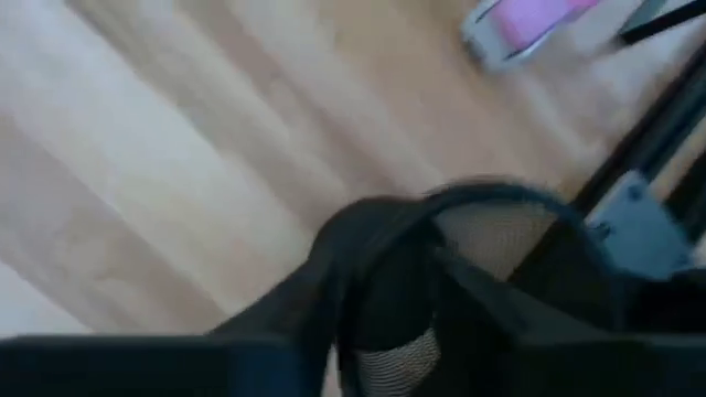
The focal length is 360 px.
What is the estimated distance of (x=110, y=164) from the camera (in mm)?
150

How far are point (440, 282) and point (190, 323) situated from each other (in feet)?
0.40

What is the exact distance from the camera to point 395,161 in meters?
0.18

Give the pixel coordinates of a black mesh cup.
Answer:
(485, 236)

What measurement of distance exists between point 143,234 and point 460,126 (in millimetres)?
161

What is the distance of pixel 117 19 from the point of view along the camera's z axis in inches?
5.98

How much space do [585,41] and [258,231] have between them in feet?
0.71

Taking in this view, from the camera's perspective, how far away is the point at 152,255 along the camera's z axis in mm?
153

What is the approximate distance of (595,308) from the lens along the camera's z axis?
15.7 cm

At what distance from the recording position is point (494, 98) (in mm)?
195

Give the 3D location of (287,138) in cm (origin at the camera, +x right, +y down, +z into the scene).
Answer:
(-3.0, -2.8, 16.8)

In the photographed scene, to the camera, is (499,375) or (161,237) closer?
(499,375)

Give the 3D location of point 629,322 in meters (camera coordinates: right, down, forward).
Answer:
(0.114, 0.051, 0.145)

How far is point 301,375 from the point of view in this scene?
61mm

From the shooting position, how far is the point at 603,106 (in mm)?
216

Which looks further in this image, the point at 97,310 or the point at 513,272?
the point at 513,272

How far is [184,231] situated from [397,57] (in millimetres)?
132
